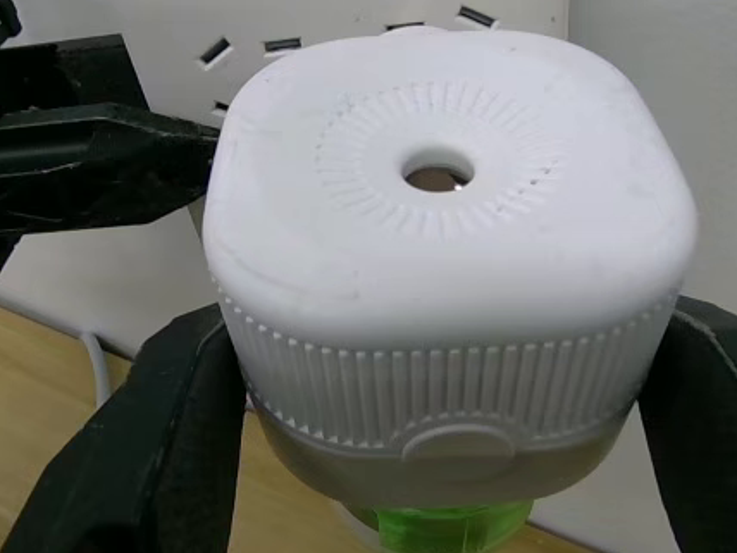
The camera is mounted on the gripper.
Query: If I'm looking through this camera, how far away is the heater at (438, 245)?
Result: 69 millimetres
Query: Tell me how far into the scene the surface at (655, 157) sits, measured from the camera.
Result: 79 millimetres
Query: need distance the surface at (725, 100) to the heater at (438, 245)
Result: 126 millimetres
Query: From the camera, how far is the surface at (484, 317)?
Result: 67 millimetres
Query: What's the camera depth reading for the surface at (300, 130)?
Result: 86 millimetres
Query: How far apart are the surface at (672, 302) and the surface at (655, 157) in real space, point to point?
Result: 18 millimetres
